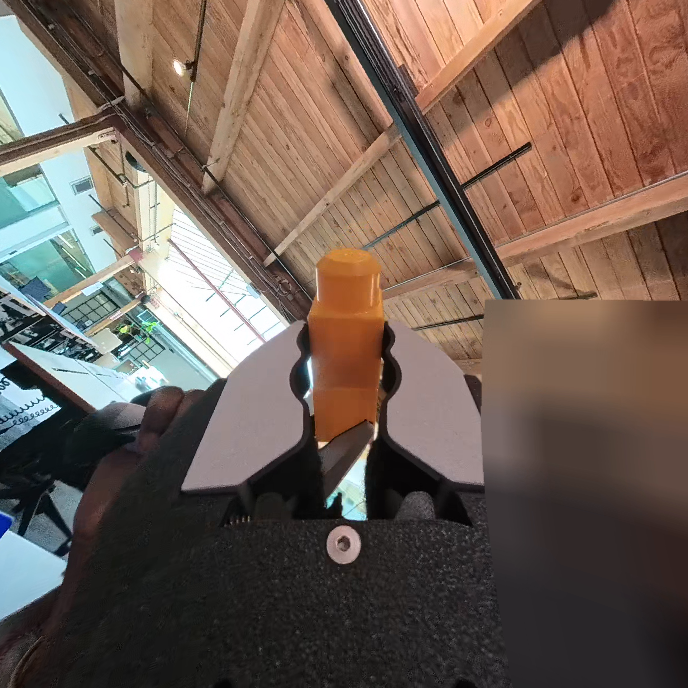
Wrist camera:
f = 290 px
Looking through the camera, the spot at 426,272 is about 305 cm away.
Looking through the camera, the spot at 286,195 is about 350 cm away.
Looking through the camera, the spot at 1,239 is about 489 cm away.
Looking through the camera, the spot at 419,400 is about 8 cm away.
